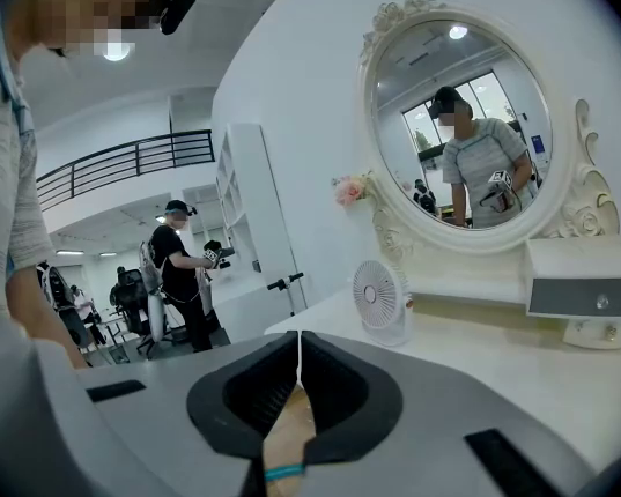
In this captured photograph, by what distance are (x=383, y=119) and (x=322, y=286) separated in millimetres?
855

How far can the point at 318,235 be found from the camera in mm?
911

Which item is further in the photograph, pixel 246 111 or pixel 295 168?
pixel 246 111

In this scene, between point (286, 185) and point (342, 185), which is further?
point (286, 185)

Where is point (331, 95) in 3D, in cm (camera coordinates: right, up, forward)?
(8.9, 59.1, 54.6)

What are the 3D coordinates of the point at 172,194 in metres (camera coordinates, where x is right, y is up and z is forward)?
(-2.491, 0.982, 2.571)

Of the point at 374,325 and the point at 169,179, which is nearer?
the point at 374,325

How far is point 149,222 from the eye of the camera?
307.0 cm

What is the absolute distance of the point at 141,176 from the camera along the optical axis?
7.546ft

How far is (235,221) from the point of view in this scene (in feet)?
4.721

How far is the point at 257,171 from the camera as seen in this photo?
1.095m

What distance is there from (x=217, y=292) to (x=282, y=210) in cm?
81.4

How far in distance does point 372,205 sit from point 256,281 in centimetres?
105.1

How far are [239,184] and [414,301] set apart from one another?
1117 millimetres

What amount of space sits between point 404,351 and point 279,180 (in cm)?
110.5

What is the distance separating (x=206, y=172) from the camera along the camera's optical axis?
9.343 ft

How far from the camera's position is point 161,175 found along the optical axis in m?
2.465

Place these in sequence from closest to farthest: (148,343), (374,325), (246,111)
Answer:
(374,325), (246,111), (148,343)

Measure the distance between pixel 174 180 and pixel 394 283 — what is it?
3741mm

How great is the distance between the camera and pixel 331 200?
2.478 feet

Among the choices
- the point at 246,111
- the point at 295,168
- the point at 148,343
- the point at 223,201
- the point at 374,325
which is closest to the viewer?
the point at 374,325

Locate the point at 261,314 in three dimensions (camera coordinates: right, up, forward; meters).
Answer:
(-0.320, -0.445, 1.097)

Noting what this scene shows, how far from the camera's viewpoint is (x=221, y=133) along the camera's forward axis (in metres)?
2.141
